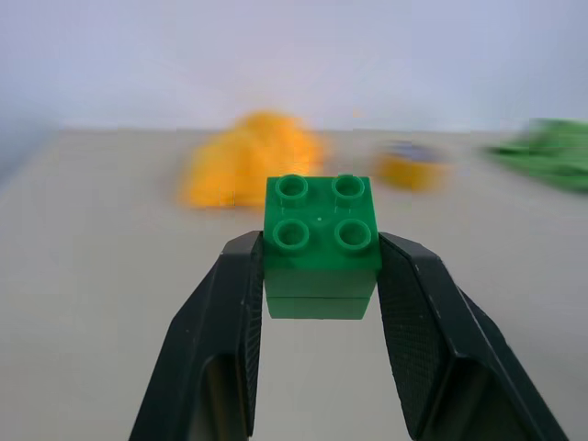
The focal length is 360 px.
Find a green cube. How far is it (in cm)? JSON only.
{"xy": [322, 246], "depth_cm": 9.5}
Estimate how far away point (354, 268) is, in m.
0.091
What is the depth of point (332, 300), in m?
0.108
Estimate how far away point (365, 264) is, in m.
0.092
